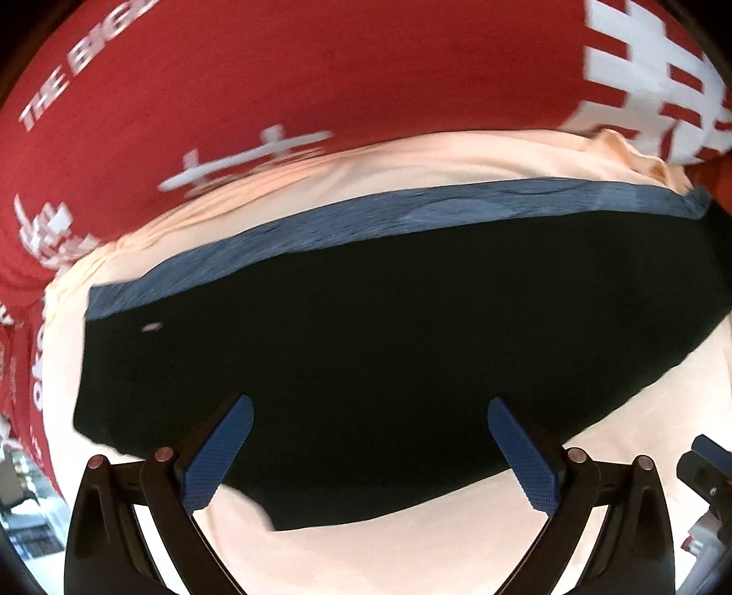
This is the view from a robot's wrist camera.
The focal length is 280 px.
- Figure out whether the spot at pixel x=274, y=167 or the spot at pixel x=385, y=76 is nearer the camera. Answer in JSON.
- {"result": "spot at pixel x=385, y=76"}
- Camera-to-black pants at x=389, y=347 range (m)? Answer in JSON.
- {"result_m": 0.173}
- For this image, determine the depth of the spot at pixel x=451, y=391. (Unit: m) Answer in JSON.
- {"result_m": 0.158}
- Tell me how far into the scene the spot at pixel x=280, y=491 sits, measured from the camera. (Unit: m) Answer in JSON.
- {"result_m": 0.155}
